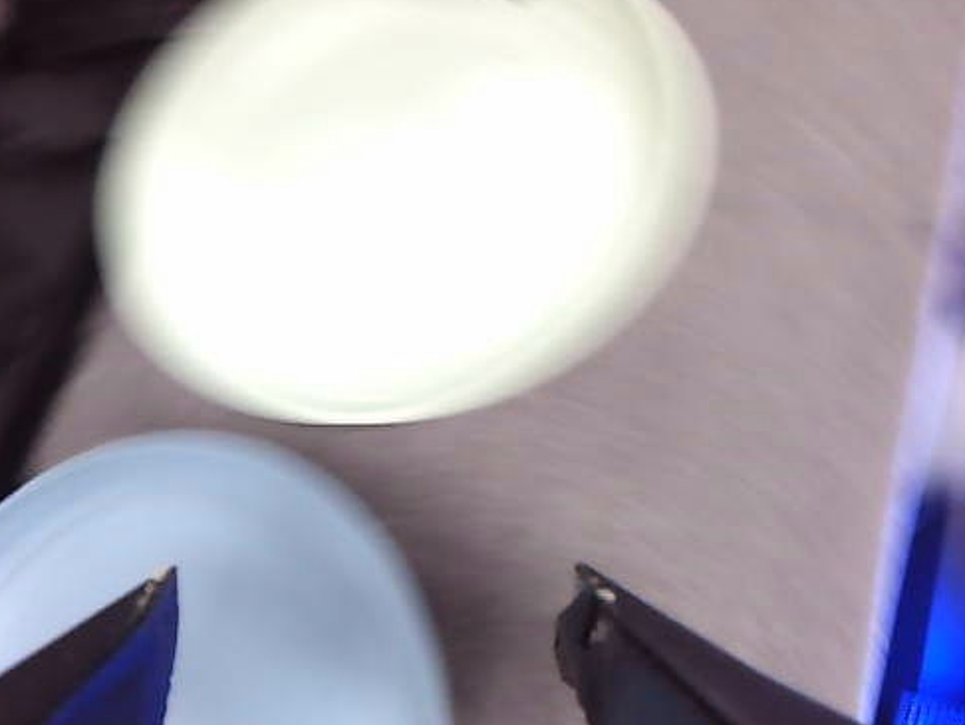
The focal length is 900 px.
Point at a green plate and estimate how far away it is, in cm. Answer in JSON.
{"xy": [400, 177], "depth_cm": 33.2}
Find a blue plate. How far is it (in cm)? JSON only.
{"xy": [263, 676], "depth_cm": 29.3}
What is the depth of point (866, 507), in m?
0.254
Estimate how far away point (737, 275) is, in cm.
28.5
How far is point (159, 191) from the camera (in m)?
0.362
